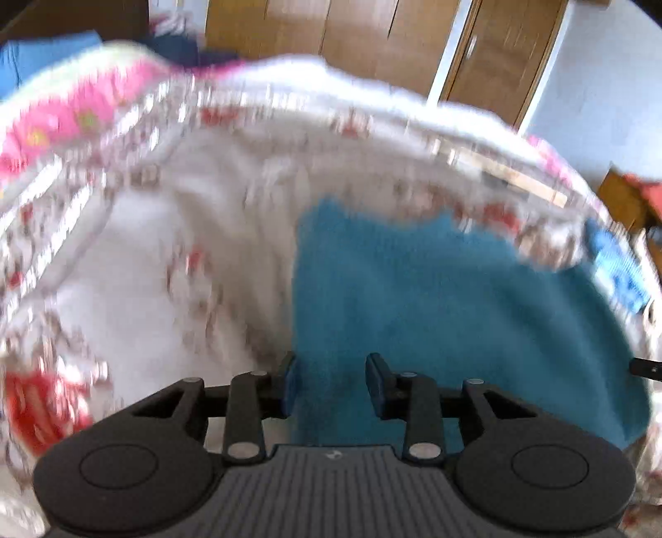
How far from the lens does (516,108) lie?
2.11 meters

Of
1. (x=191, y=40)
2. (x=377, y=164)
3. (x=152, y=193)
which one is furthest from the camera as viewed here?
(x=191, y=40)

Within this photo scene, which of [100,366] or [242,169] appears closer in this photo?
[100,366]

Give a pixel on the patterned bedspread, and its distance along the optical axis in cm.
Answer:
(137,257), 22.3 cm

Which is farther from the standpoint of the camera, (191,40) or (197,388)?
(191,40)

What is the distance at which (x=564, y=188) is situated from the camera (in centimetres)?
69.9

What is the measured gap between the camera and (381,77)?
5.499 feet

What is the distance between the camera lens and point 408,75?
1.66m

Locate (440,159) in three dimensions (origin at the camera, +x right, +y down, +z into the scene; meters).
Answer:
(0.221, -0.261, 0.571)

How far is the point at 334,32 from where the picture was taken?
4.694 ft

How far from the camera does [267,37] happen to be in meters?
1.44

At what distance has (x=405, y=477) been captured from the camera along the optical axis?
51 millimetres

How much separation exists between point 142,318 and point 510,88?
3048 millimetres

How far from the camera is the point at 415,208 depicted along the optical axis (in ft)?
1.26

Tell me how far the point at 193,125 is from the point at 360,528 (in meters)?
0.58

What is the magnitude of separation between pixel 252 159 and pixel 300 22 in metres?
1.79

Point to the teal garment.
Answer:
(435, 298)

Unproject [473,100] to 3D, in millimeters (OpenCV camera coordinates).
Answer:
(1221, -1626, 2126)

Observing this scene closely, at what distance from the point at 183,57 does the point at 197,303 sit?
917mm
